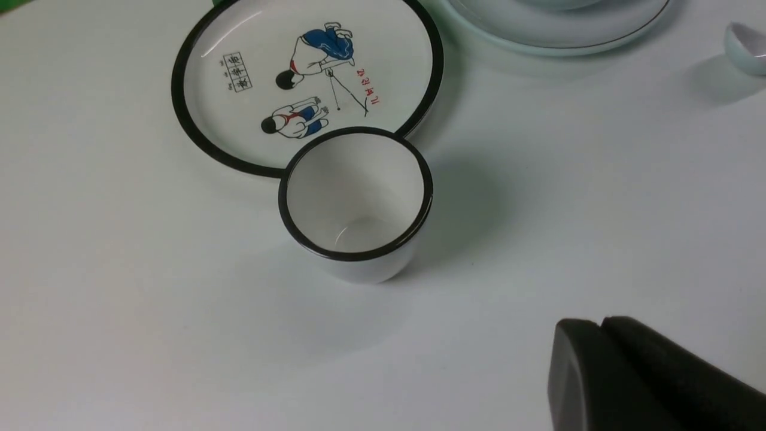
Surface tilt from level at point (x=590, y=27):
4 degrees
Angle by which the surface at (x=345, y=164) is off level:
77 degrees
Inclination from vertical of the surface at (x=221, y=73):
84 degrees
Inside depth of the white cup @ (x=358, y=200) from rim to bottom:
7.2cm
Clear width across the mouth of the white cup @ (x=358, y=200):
6.8cm
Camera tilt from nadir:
28 degrees
